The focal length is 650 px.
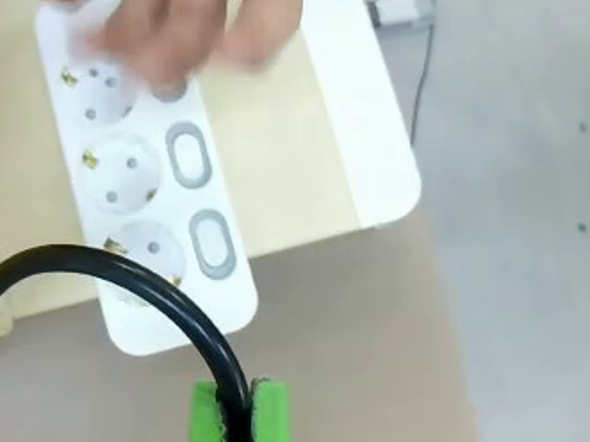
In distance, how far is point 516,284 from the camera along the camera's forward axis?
4.620 ft

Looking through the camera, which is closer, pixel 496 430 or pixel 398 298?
pixel 398 298

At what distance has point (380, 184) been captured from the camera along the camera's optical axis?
0.347 meters

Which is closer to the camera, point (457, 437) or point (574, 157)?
point (457, 437)

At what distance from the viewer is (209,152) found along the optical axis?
0.956 ft

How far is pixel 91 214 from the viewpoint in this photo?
279 mm

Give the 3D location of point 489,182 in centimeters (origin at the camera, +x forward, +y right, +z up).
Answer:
(142.0, 44.0, 8.7)

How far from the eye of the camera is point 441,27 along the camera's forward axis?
4.728ft

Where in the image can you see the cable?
[41, 270]

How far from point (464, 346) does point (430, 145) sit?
1.456 ft

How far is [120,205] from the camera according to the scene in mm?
281

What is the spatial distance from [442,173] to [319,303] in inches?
42.11

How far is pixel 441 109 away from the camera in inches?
55.74

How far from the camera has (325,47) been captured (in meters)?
0.350

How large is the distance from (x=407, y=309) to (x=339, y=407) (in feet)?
0.241

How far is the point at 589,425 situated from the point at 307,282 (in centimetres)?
133.3

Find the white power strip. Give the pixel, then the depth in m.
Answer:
(148, 184), 0.284 m

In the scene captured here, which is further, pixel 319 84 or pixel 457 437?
pixel 457 437

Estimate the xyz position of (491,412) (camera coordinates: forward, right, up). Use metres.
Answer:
(1.367, 0.448, -0.422)
